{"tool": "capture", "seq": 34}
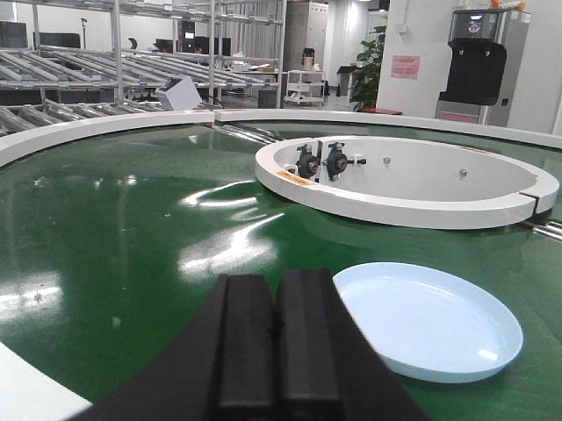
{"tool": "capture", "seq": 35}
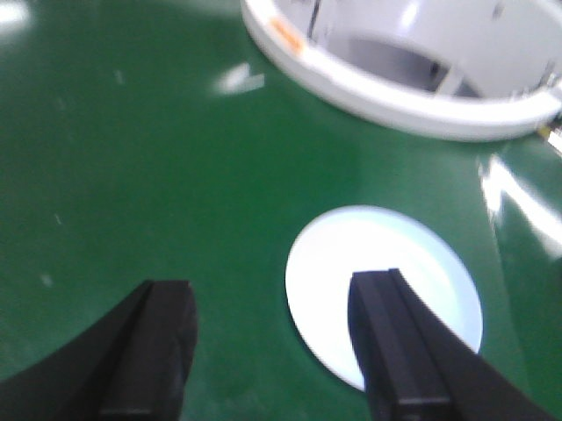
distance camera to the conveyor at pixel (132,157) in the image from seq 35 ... 0.471 metres.
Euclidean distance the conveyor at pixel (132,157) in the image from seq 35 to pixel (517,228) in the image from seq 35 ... 0.445 metres.
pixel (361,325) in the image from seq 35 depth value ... 0.102 metres.
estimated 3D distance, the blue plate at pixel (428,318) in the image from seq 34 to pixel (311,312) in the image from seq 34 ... 0.390 metres.
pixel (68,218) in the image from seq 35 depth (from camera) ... 0.411 metres.
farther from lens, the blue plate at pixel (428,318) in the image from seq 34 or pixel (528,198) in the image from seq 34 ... Pixel (528,198) in the image from seq 34.
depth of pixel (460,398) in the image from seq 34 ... 0.347 metres.
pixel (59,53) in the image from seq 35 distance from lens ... 0.552 metres.
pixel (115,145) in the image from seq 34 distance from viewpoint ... 1.094 metres.
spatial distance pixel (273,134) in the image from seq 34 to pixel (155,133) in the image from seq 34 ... 0.361 metres.
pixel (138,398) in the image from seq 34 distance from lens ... 0.071 metres.
